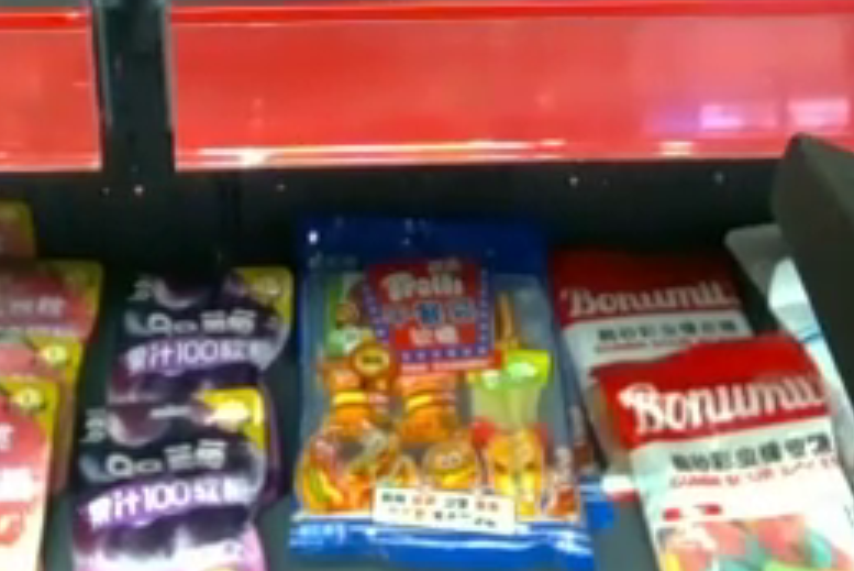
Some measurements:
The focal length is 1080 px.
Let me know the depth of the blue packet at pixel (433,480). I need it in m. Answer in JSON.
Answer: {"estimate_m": 0.601}
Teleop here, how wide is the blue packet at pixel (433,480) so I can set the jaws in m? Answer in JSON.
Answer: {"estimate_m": 0.159}
